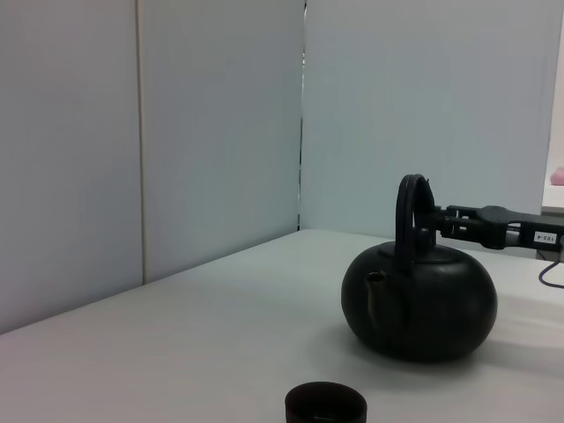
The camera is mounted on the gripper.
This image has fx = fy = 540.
Euclidean the teacup at x=325, y=407–the handle at x=411, y=211 - 18 centimetres
the teacup at x=325, y=407 camera distance - 34 centimetres
the point at x=55, y=235 rearward offset from the point at x=463, y=315 - 12 centimetres
the handle at x=411, y=211 vs the point at x=345, y=222 nearer - The handle at x=411, y=211
the point at x=165, y=270/the teapot at x=419, y=302 farther from lens - The point at x=165, y=270
the point at x=425, y=358 distance to camera - 44 centimetres
distance from camera to the point at x=195, y=34 - 69 centimetres
lens-to-point at x=126, y=254 distance - 63 centimetres
